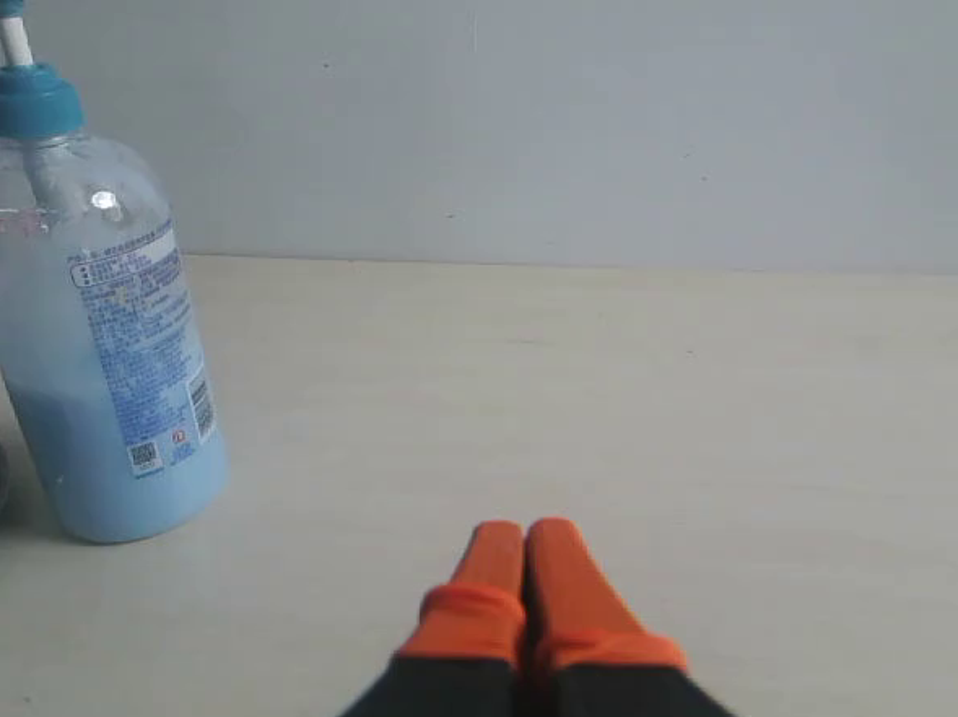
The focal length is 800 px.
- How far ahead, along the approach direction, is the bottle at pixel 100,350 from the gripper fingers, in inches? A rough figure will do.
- 9 in
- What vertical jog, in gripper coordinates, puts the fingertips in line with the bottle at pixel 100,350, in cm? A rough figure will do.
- 5 cm down
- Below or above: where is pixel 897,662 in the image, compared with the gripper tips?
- below
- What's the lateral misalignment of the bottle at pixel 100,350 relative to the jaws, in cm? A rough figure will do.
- 18 cm left
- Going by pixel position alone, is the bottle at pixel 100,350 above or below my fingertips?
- above
